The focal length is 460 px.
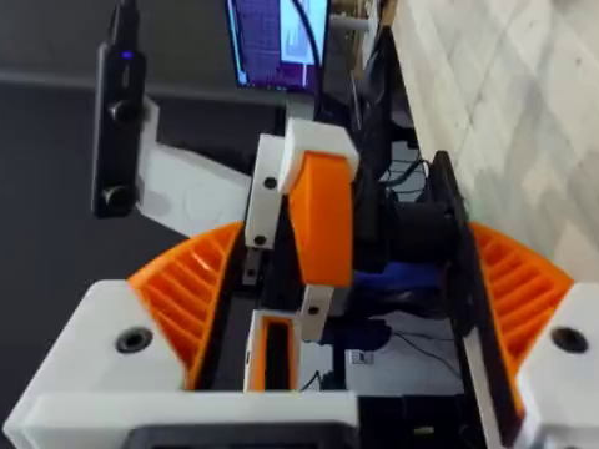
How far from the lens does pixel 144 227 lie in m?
2.520

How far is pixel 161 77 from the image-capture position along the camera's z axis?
10.288 feet

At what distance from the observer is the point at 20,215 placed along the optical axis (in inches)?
99.70

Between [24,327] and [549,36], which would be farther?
[24,327]

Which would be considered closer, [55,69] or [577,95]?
[577,95]

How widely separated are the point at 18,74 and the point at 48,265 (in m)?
1.482

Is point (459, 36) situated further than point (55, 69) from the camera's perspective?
No

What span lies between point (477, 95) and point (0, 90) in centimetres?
339.8

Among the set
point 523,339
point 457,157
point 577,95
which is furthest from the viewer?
point 457,157

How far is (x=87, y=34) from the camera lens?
9.448ft

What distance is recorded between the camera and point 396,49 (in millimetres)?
781

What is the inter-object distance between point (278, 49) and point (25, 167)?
1.806 meters

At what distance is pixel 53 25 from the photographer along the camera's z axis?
111.78 inches

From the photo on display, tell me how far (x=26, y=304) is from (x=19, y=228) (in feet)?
1.482

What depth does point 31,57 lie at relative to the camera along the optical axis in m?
3.017

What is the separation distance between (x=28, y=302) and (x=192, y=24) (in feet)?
5.851

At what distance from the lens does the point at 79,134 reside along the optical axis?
2875 mm

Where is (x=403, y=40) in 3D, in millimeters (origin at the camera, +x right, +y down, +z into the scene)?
(170, -301, 730)

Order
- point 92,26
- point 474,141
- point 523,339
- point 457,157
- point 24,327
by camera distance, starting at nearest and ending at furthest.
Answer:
point 523,339
point 474,141
point 457,157
point 24,327
point 92,26

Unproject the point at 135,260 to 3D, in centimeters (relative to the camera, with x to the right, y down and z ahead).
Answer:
(-82.8, 18.0, 240.7)

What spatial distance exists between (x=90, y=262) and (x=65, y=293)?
18.6 cm

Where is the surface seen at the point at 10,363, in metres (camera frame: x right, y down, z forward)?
(-1.248, 0.605, 2.108)

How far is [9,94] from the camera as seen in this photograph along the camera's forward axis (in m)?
3.029
